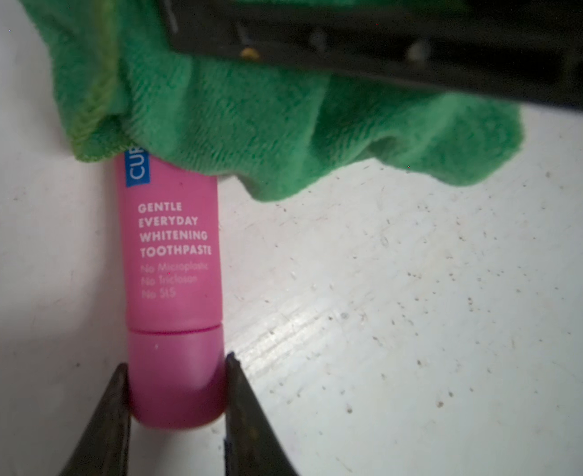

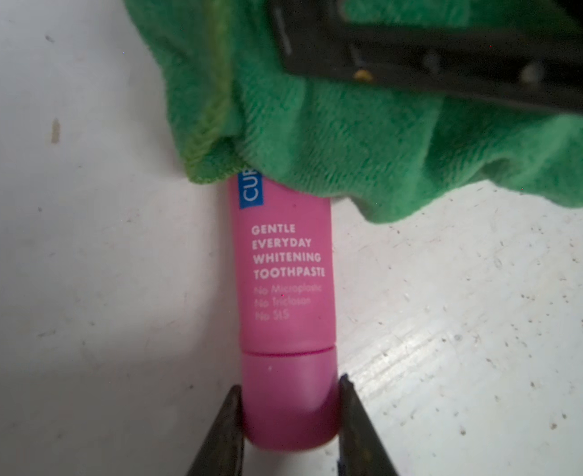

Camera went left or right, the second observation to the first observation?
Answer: right
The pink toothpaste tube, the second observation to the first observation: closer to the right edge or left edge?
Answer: left edge
